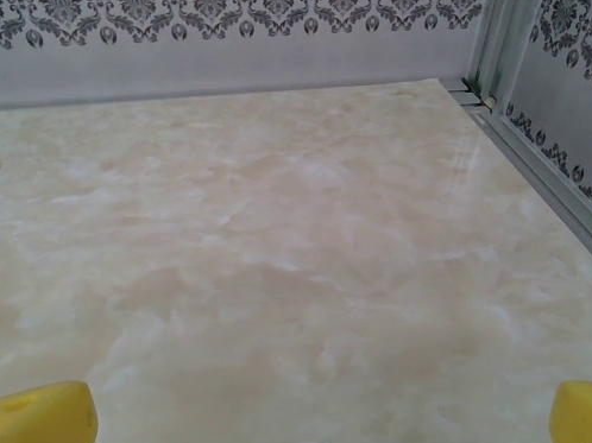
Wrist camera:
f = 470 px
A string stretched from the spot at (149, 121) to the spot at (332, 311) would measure 22.2 centimeters.
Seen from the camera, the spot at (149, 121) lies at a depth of 36.7 centimeters.
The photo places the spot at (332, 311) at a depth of 23.6 centimeters.
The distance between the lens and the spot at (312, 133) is 36.2 centimeters.
